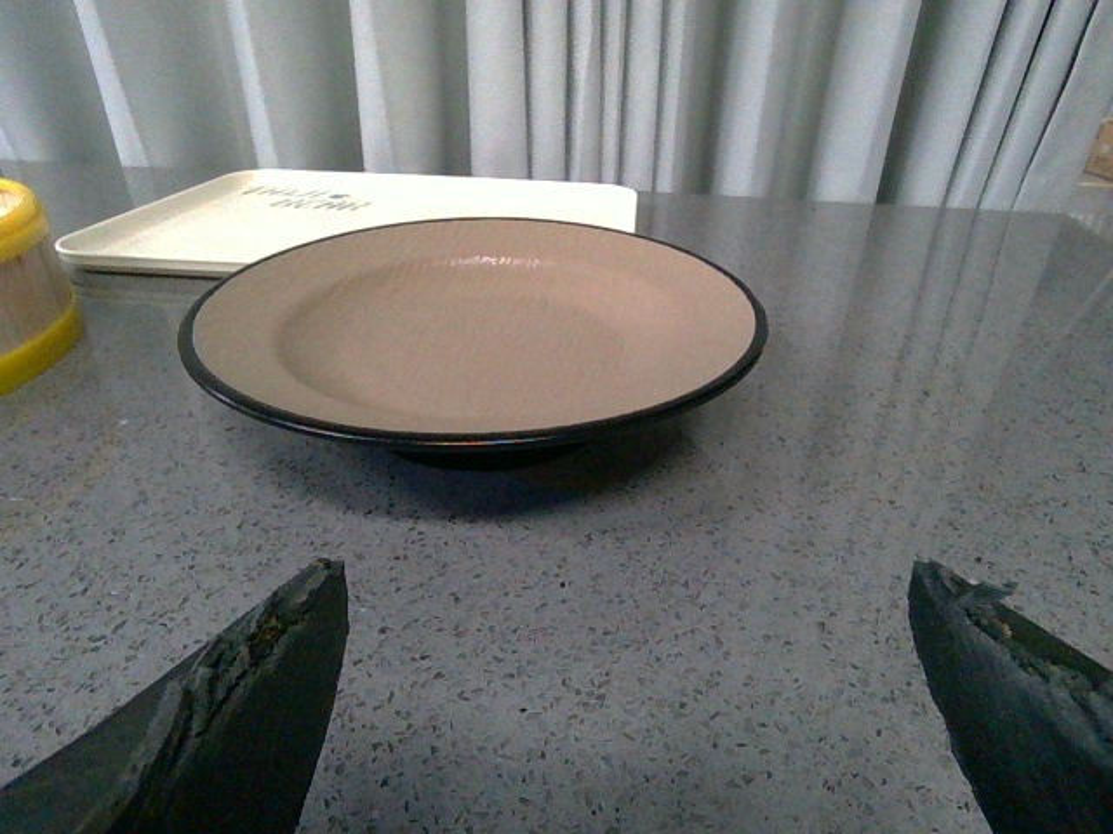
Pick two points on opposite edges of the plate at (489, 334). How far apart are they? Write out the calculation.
True size ≈ 20.4 cm
Edges: (179, 336), (766, 336)
Size in the image = 766 - 179 = 587 px
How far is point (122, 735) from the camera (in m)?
0.07
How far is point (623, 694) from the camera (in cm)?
17.3
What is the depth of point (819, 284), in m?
0.45
